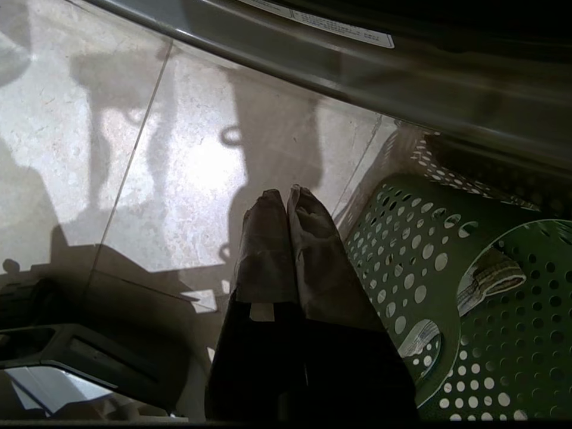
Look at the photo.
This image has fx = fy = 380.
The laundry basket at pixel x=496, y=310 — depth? 25.4 inches
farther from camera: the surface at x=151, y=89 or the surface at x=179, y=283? the surface at x=179, y=283
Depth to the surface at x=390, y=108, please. 10.9 inches
